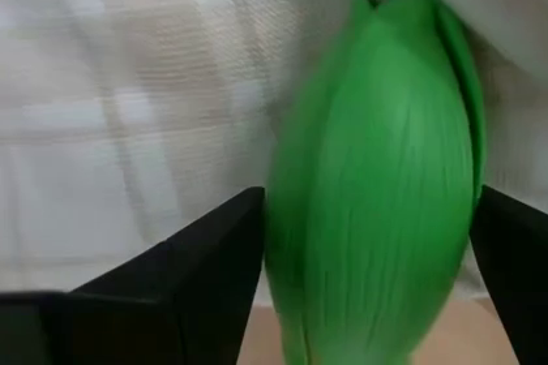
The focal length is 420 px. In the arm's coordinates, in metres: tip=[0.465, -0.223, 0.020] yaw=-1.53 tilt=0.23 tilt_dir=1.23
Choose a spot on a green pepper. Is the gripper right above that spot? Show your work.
Green pepper: pixel (376, 183)
Spot straight below the gripper: (373, 204)
Gap right in the picture: about 0.004 m
Gap up in the picture: about 0.017 m
Picture right, in the arm's axes = (cos(yaw), sin(yaw)) = (cos(-1.53), sin(-1.53)) = (0.041, -0.999)
Picture up, in the arm's axes = (-sin(yaw), cos(yaw)) = (0.999, 0.041)
Move = gap right * picture right + gap up * picture up = 0.004 * (0.041, -0.999) + 0.017 * (0.999, 0.041) = (0.017, -0.003) m
Target = tip + move = (0.465, -0.223) + (0.017, -0.003) = (0.482, -0.226) m
Distance to move = sqrt(0.017^2 + (-0.003)^2) = 0.017 m
Lined up (within 0.02 m)? 0.017 < 0.02, so yes
